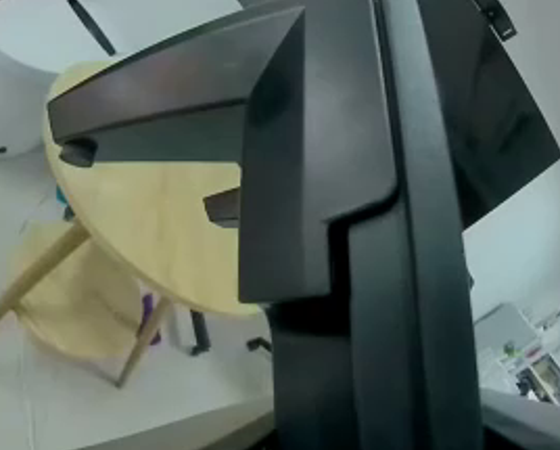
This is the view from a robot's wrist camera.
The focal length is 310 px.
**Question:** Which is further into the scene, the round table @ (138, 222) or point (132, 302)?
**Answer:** point (132, 302)

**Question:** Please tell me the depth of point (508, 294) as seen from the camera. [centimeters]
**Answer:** 265.6

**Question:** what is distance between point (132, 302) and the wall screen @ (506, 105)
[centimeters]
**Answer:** 132.2

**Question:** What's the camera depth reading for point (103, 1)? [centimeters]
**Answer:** 106.8

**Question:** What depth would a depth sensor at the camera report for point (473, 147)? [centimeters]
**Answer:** 92.9

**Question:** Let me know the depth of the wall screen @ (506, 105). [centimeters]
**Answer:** 86.1

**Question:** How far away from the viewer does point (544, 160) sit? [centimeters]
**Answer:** 87.3

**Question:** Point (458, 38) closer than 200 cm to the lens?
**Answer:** Yes.

